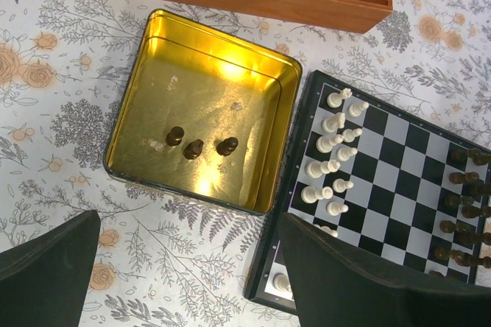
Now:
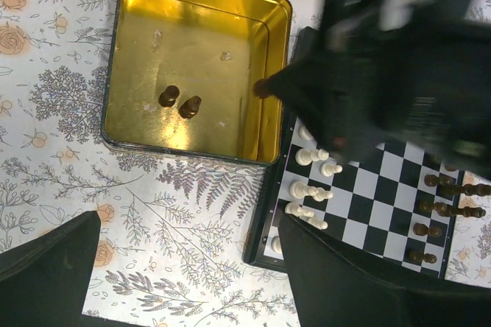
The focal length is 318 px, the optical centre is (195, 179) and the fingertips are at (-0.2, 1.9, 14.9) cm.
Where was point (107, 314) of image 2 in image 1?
out of view
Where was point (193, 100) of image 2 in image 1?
[196, 142]
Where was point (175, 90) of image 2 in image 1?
[180, 132]
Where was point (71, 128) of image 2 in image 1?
[85, 155]
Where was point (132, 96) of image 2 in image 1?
[141, 132]
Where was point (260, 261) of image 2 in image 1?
[261, 297]
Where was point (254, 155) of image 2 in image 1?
[252, 203]
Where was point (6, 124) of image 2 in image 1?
[28, 148]
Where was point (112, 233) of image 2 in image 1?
[115, 257]
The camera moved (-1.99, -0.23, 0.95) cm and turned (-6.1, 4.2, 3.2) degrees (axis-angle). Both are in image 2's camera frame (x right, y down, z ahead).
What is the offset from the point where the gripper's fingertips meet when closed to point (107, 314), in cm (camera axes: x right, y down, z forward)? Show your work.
Match in image 1: out of view, so can't triangulate
Estimated depth ≈ 31.3 cm
Right of the camera = (x - centre x) * depth / focal length = (107 - 195) * 31.3 / 318 = -8.7 cm
Down from the camera = (y - centre y) * depth / focal length = (314 - 179) * 31.3 / 318 = 13.3 cm
Offset = (right, down, depth) - fingertips = (-8.7, 13.3, 31.3) - (-0.2, 1.9, 14.9) = (-8.5, 11.4, 16.4) cm
Between the fingers? no
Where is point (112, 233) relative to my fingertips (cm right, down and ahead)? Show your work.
Match in image 1: (115, 257)
Lens distortion: small
Without the rotation = (115, 257) rotated by (6.1, -4.2, -3.2) degrees = (95, 228)
Shift in x = 95 - 112 = -17 px
Pixels from centre = 95 - 195 = -100 px
Depth = (focal length * move right - pixels from centre * move ahead) / shift = (318 * (-1.99) - (-100) * 0.95) / (-17) = (-632.82 - (-95)) / (-17) = -537.82 / (-17) = 31.6 cm
Right of the camera = (x - centre x) * depth / focal length = (112 - 195) * 31.6 / 318 = -8.2 cm
Down from the camera = (y - centre y) * depth / focal length = (233 - 179) * 31.6 / 318 = 5.4 cm
Offset = (right, down, depth) - fingertips = (-8.2, 5.4, 31.6) - (-0.2, 1.9, 14.9) = (-8.0, 3.5, 16.7) cm
Between the fingers? no
